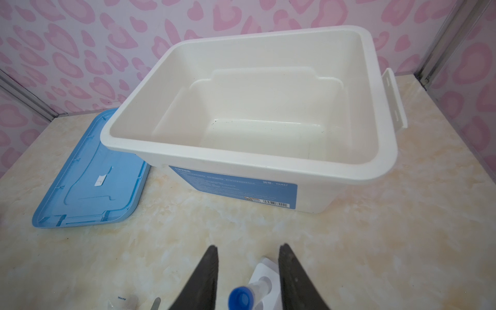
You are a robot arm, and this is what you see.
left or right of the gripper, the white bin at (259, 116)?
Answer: right
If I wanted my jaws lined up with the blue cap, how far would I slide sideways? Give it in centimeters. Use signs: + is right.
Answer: -0.2
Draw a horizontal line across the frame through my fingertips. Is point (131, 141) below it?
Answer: no
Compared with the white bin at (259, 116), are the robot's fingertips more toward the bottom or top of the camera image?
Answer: bottom
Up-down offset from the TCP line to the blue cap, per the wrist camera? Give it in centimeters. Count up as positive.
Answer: -4.5
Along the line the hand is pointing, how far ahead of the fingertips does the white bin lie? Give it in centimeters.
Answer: 33.7
